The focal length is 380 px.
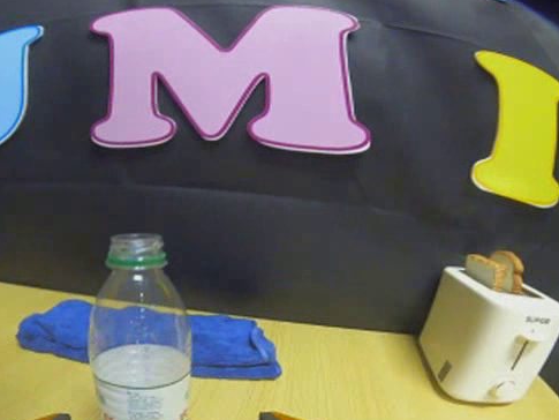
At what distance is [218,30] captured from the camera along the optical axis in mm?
493

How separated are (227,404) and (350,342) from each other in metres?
0.251

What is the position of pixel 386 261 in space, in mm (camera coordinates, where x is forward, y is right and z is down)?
(543, 160, 74)

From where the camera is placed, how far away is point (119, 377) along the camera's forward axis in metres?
0.180

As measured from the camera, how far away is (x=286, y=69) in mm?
499

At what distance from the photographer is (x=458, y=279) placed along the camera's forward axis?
1.518 feet

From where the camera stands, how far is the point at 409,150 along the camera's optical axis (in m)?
0.516

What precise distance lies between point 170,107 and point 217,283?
29.6cm

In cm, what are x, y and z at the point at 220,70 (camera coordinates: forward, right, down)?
(49.6, -6.2, -22.2)

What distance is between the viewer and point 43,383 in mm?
297

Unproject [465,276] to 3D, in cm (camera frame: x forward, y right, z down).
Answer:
(47.2, 25.9, 7.7)

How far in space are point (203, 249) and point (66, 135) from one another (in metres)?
0.285

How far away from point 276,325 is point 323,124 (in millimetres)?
334

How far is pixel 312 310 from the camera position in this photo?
1.848 ft

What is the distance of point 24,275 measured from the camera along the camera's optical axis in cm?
56.7

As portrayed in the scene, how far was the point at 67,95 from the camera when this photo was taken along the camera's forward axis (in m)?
0.490

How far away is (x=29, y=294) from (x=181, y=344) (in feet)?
1.683

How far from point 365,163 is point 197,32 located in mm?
304
